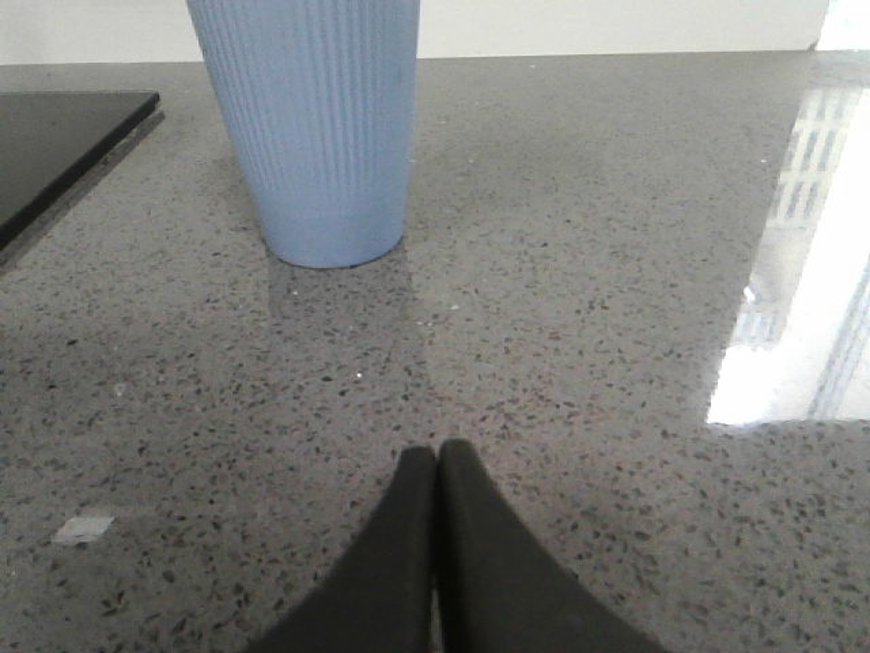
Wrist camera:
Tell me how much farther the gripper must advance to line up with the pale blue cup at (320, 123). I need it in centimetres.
roughly 11.9cm

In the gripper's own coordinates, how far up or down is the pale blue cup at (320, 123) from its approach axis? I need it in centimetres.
up 5.3cm

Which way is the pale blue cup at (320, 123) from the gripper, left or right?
left

